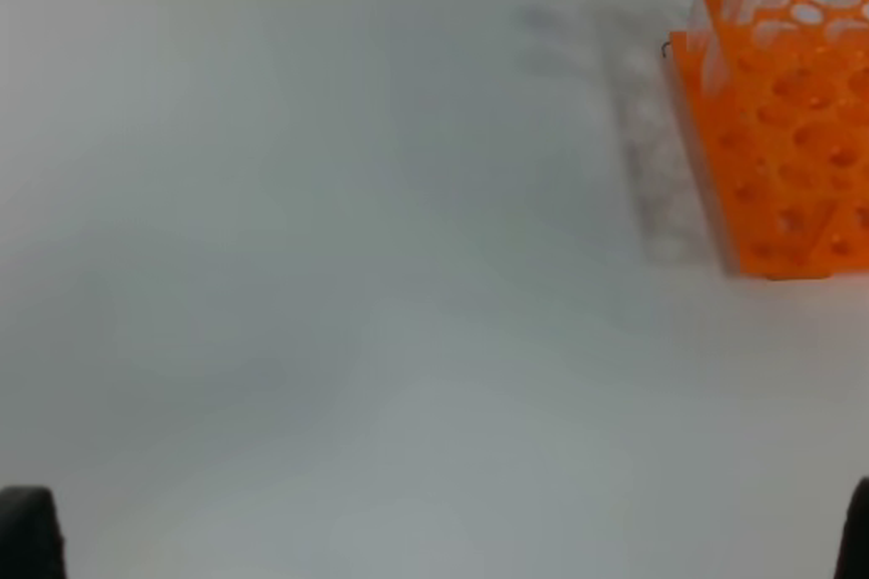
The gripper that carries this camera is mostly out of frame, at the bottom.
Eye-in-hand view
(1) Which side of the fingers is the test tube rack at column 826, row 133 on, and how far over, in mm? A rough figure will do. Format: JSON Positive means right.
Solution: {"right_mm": 162}
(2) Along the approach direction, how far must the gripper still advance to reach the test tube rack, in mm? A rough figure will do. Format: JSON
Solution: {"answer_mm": 311}
